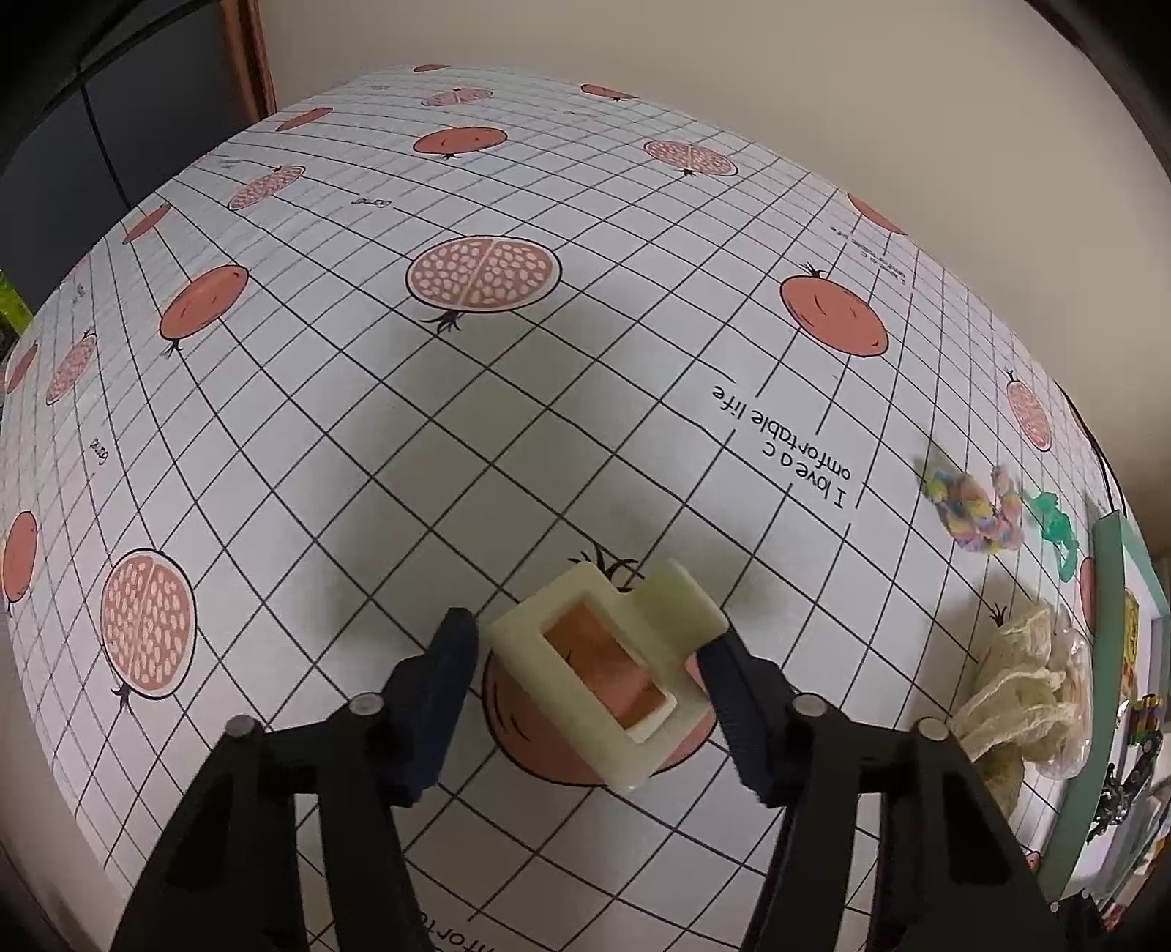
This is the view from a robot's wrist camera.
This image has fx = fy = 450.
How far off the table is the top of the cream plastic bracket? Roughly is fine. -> Its top is 29 mm up.
